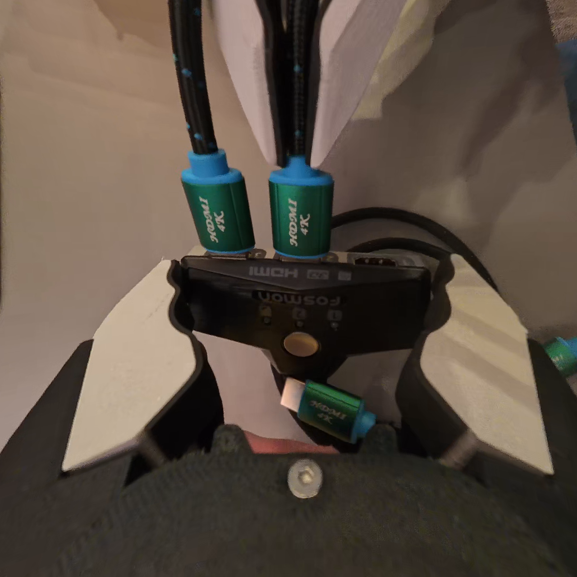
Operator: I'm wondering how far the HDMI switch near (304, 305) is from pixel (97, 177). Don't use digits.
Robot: twenty-one centimetres
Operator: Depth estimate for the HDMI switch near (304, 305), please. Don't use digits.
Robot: eleven centimetres
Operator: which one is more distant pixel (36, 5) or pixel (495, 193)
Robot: pixel (36, 5)
